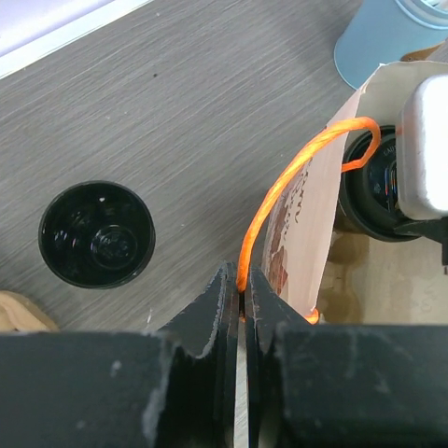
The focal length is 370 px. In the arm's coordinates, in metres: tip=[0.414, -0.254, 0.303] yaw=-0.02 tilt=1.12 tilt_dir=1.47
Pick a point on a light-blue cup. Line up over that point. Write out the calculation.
Light-blue cup: pixel (387, 30)
Spot straight below the gripper: (201, 298)
Gap right in the image: about 0.194 m
Gap up in the image: about 0.293 m
Image right, in the arm's axes = (cos(yaw), sin(yaw)) = (cos(-0.02), sin(-0.02)) = (1.000, -0.020)
Image up, in the arm's axes = (-sin(yaw), cos(yaw)) = (0.020, 1.000)
Move = gap right * image right + gap up * image up = 0.194 * (1.000, -0.020) + 0.293 * (0.020, 1.000) = (0.200, 0.289) m
Target = tip + move = (0.414, -0.254) + (0.200, 0.289) = (0.614, 0.035) m
Length of the move = sqrt(0.200^2 + 0.289^2) = 0.351 m
Already lined up (within 0.02 m)? 0.351 >= 0.02, so no
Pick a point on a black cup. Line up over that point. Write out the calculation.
Black cup: pixel (96, 238)
Spot straight below the gripper: (201, 298)
Gap right in the image: about -0.112 m
Gap up in the image: about 0.059 m
Image right, in the arm's axes = (cos(yaw), sin(yaw)) = (cos(-0.02), sin(-0.02)) = (1.000, -0.020)
Image up, in the arm's axes = (-sin(yaw), cos(yaw)) = (0.020, 1.000)
Move = gap right * image right + gap up * image up = -0.112 * (1.000, -0.020) + 0.059 * (0.020, 1.000) = (-0.111, 0.061) m
Target = tip + move = (0.414, -0.254) + (-0.111, 0.061) = (0.303, -0.193) m
Length of the move = sqrt((-0.111)^2 + 0.061^2) = 0.127 m
Already lined up (within 0.02 m)? 0.127 >= 0.02, so no
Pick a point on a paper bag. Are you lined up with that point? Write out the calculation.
Paper bag: pixel (369, 280)
Spot straight below the gripper: (201, 298)
Gap right in the image: about 0.174 m
Gap up in the image: about 0.016 m
Image right, in the arm's axes = (cos(yaw), sin(yaw)) = (cos(-0.02), sin(-0.02)) = (1.000, -0.020)
Image up, in the arm's axes = (-sin(yaw), cos(yaw)) = (0.020, 1.000)
Move = gap right * image right + gap up * image up = 0.174 * (1.000, -0.020) + 0.016 * (0.020, 1.000) = (0.174, 0.013) m
Target = tip + move = (0.414, -0.254) + (0.174, 0.013) = (0.588, -0.241) m
Length of the move = sqrt(0.174^2 + 0.013^2) = 0.174 m
Lined up (within 0.02 m)? 0.174 >= 0.02, so no
